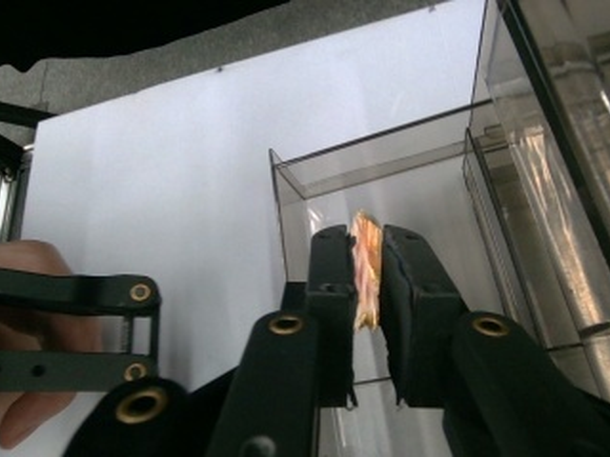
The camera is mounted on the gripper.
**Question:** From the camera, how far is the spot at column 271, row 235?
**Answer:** Roughly 206 millimeters

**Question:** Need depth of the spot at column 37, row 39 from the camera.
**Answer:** Roughly 1099 millimeters

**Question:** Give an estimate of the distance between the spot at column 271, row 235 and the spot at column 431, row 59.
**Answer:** Roughly 125 millimeters

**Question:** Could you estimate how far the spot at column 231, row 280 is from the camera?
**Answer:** Roughly 204 millimeters

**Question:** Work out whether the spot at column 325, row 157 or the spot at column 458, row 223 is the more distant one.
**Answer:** The spot at column 458, row 223

